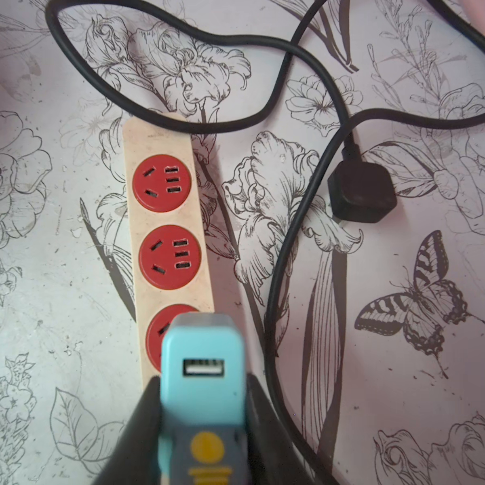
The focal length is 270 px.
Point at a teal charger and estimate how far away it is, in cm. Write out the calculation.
Position in the image: (202, 361)
Edge pixels: (160, 393), (245, 396)
Apparent size = sqrt((245 - 160)**2 + (396 - 393)**2) = 85 px
Physical size ~ 2.5 cm
Distance from the camera = focal length * physical size / apparent size = 270 * 2.5 / 85 = 7.9 cm
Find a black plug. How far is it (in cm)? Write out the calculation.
Position in the image: (361, 187)
Edge pixels: (362, 161), (362, 222)
Apparent size = 222 - 161 = 61 px
Physical size ~ 3.8 cm
Distance from the camera = focal length * physical size / apparent size = 270 * 3.8 / 61 = 16.8 cm
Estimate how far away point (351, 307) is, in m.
0.192
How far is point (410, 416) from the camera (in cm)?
17.9
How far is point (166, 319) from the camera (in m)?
0.155
